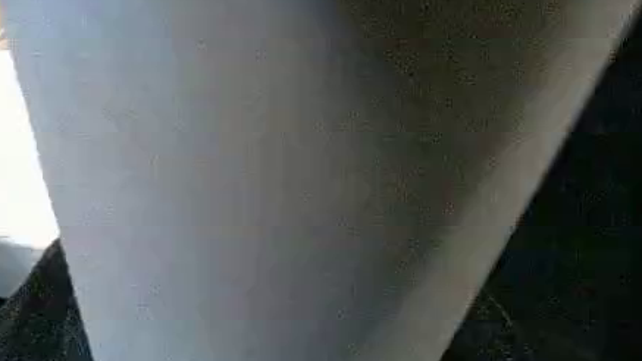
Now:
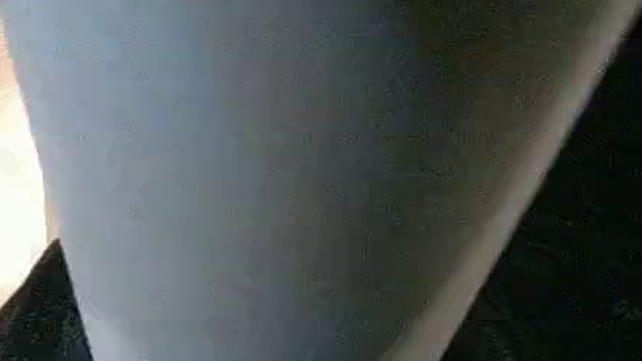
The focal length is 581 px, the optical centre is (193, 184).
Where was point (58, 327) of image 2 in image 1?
on the gripper
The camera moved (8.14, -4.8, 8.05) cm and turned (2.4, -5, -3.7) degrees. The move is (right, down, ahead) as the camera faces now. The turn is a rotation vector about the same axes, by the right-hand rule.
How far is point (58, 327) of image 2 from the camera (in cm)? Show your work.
Match in image 1: it moves with the camera, so can't triangulate
Depth: about 8.0 cm
